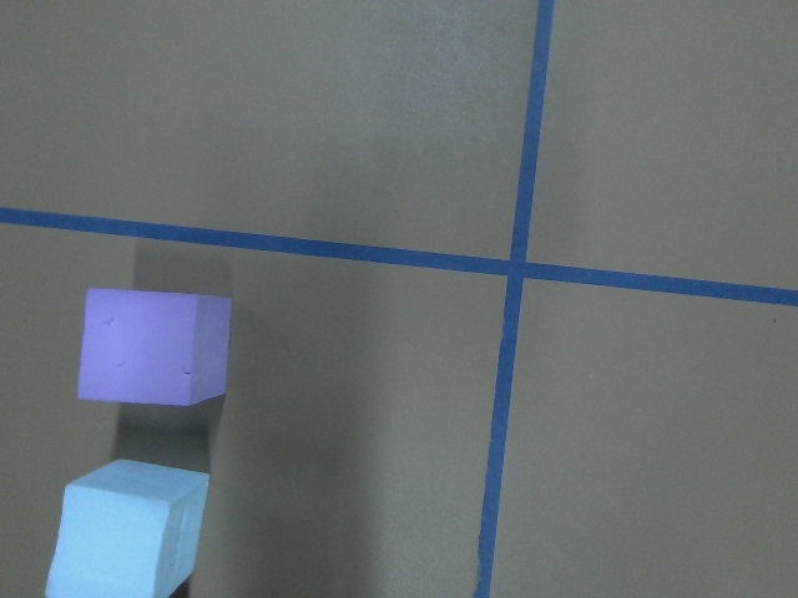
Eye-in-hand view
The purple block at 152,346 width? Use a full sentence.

The width across the purple block at 152,346 works out to 8.0cm.

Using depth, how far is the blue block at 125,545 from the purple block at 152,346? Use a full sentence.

From the blue block at 125,545 to the purple block at 152,346 it is 9.9cm.

